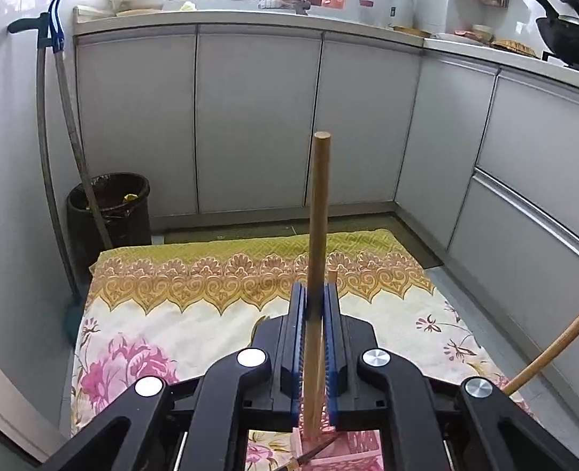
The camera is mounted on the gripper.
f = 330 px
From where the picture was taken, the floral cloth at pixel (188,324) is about 463 millimeters away.
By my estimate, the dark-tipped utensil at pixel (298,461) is 214 millimeters from the camera.
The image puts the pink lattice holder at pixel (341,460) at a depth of 229 millimeters.
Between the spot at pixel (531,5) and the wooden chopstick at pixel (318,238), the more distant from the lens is the spot at pixel (531,5).
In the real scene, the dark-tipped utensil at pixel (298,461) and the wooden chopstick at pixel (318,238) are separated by 203 millimeters, point to point.
